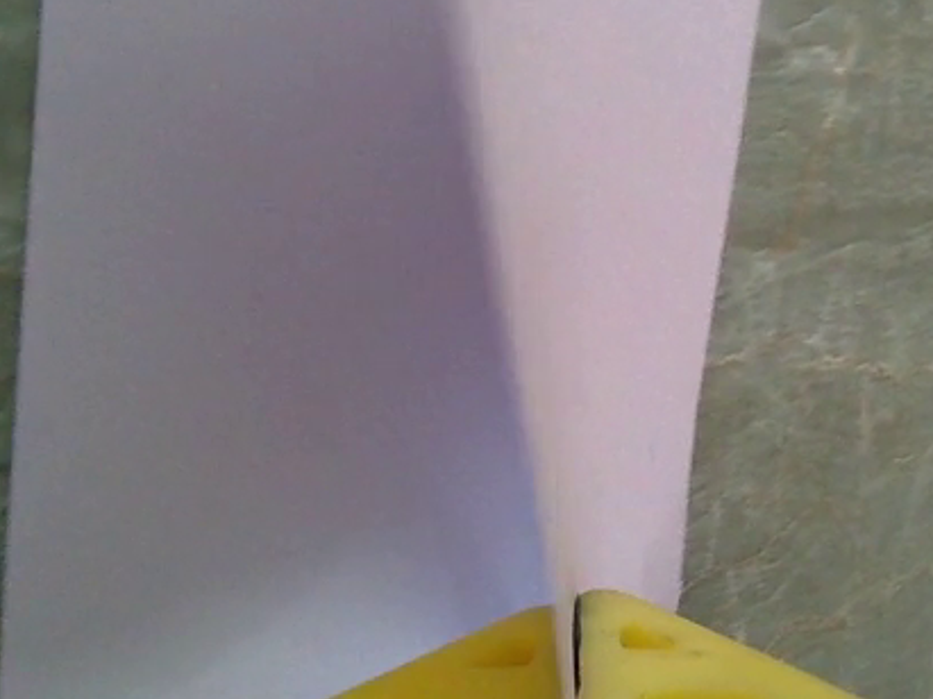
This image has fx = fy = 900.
How far do I shift left or right to line up with the paper near x=348, y=291? Roughly is fine.
Estimate: 1 in left.
Going by the picture from the wrist, should the gripper shift up or shift down to point at the paper near x=348, y=291?
I'd say up.
